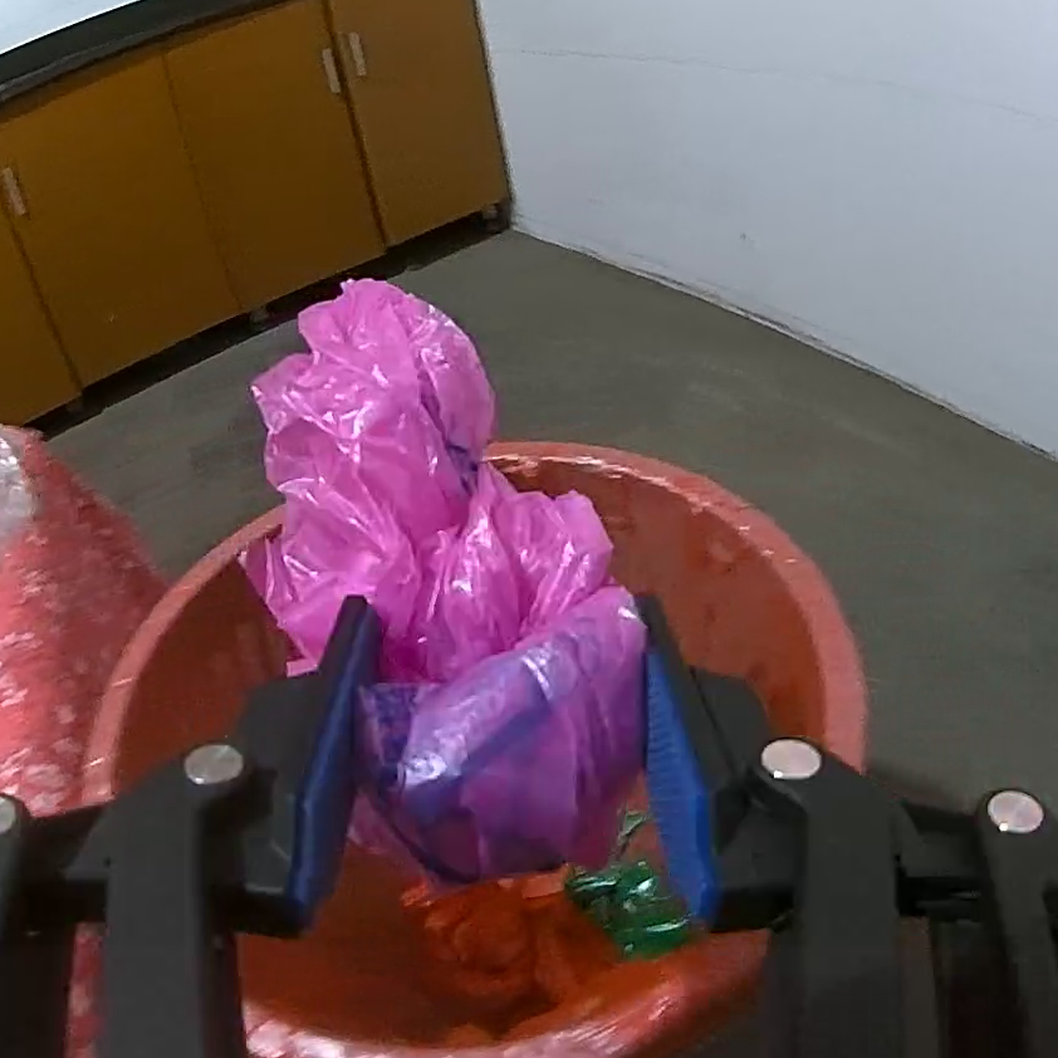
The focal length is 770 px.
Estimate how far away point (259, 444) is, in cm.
135.4
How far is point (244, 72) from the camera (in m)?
1.453
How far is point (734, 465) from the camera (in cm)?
109.1
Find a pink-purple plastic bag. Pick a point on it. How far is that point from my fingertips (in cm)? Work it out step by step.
Where the fingertips would meet: at (510, 644), depth ≈ 12.9 cm
Pink-purple plastic bag: at (496, 735), depth ≈ 9.4 cm
Ahead = object depth − fingertip depth = 9.4 − 12.9 = -3.5 cm
Right of the fingertips ≈ -0.2 cm
Down from the fingertips ≈ 0.3 cm
Distance = √(ahead² + right² + down²) = √((-3.5)² + (-0.2)² + 0.3²) = 3.5 cm
